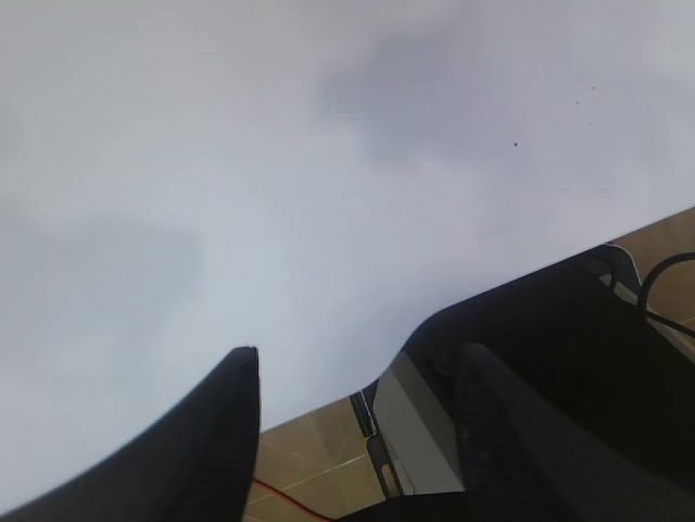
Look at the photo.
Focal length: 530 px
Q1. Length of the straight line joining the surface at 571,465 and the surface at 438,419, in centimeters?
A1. 68.1

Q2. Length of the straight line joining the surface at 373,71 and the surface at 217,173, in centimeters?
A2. 9.9

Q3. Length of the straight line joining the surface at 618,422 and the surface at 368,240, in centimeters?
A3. 36.9

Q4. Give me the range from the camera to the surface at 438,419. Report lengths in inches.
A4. 28.2

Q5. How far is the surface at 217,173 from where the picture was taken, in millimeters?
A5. 284

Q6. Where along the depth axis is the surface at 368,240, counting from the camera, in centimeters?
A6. 29.1

